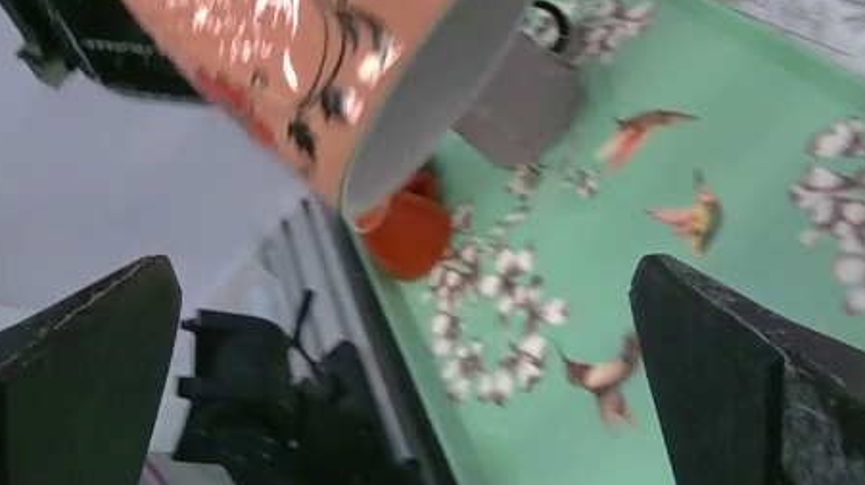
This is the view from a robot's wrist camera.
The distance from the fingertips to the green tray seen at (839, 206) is 340 millimeters.
